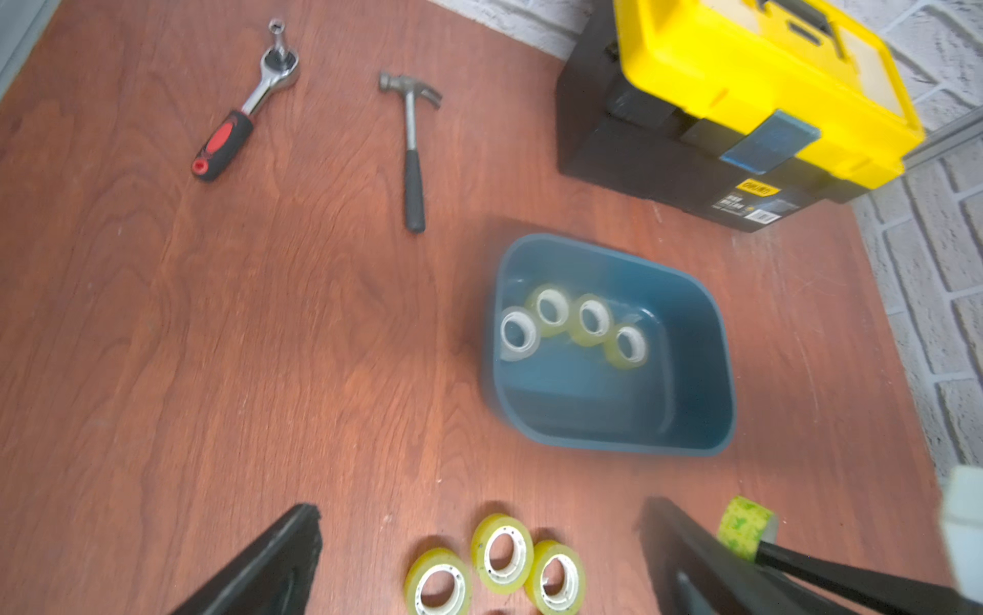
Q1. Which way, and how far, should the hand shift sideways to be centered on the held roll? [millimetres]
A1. right 151

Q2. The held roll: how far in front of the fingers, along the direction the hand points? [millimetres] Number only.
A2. 64

